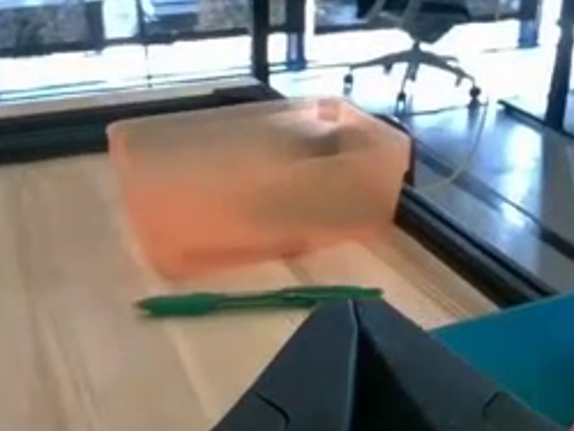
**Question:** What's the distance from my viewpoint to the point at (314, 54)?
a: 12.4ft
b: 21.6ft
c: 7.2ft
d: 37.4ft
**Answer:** a

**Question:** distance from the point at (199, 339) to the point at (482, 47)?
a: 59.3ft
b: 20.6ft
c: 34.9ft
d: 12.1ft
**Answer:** d

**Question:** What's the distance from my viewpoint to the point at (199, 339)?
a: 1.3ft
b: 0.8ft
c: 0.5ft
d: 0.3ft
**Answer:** a

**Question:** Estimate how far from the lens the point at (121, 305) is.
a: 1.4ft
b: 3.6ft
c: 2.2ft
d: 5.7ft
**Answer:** a

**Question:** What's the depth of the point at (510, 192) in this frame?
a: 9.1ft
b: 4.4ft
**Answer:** a

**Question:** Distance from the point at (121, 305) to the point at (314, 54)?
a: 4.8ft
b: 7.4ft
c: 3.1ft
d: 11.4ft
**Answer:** d

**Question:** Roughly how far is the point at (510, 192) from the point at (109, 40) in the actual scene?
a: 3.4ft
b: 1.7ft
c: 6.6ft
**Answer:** c

